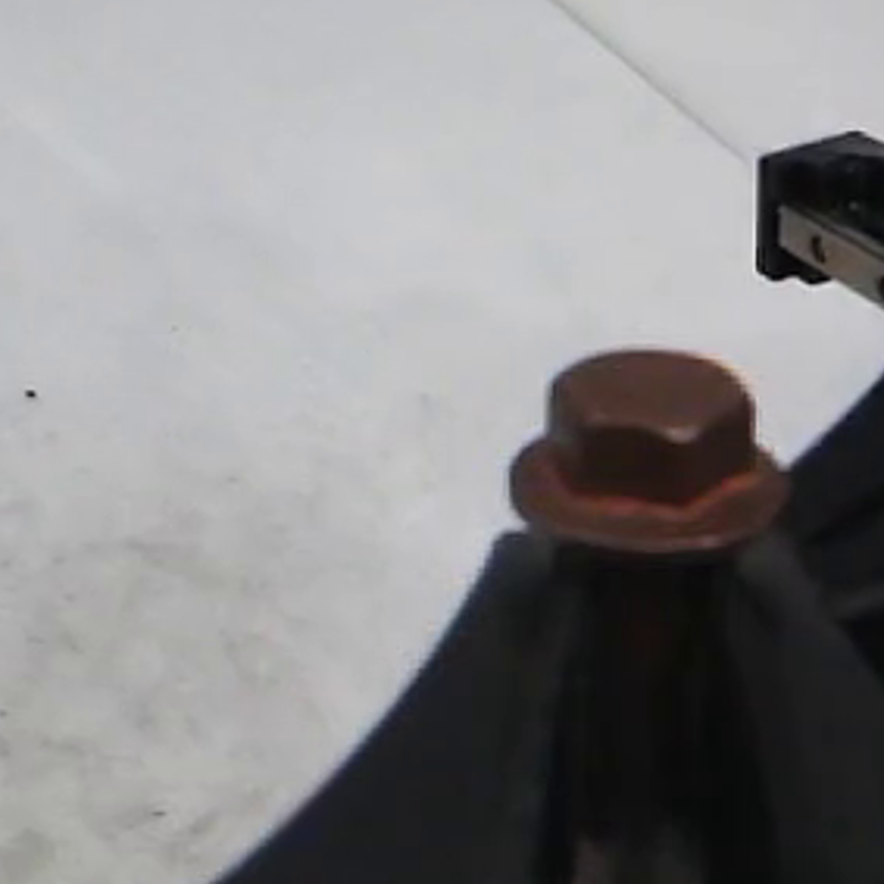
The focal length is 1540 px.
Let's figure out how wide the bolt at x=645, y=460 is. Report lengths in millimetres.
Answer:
17 millimetres.
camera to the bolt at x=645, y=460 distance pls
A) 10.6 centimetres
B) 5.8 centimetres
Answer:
A
